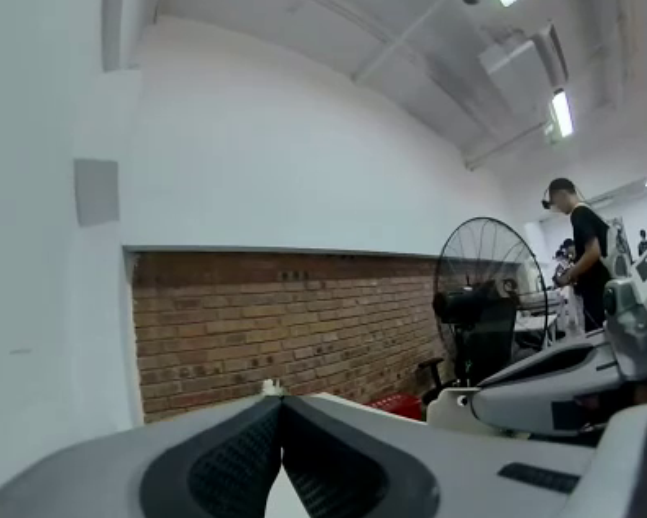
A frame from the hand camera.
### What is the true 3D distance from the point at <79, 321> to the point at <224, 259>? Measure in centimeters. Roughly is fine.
67

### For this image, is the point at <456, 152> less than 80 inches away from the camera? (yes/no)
no

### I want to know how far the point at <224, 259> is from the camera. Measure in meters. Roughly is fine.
1.10

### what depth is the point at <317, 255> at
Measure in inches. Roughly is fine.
57

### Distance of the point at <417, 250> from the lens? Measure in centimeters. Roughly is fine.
185

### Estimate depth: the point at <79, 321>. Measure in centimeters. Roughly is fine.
53

